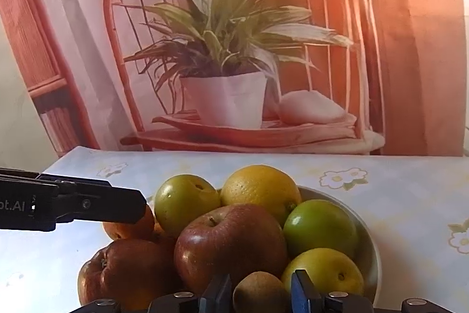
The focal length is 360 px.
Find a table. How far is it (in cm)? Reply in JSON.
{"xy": [467, 196], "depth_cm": 26.1}
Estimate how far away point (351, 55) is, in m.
0.394
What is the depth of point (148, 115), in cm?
58.4
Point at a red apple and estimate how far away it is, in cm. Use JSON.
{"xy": [229, 243], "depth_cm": 18.5}
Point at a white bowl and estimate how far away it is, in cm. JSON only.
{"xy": [365, 243], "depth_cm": 20.9}
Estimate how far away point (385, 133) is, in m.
0.442
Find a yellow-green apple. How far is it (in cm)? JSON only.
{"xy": [324, 272], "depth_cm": 17.2}
